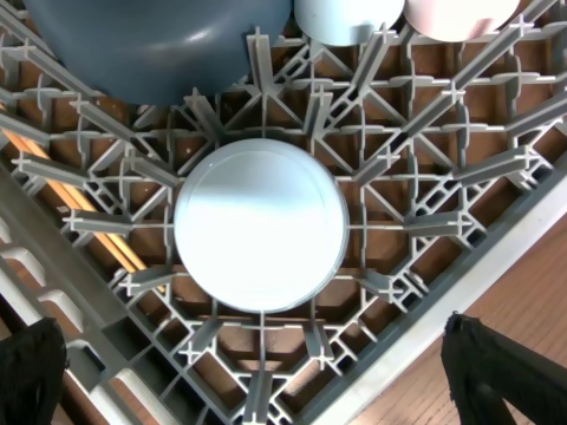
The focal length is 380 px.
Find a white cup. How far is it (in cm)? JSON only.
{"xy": [339, 23], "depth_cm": 24.8}
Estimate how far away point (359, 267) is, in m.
0.293
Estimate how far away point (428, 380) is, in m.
0.295
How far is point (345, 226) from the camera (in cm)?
22.2
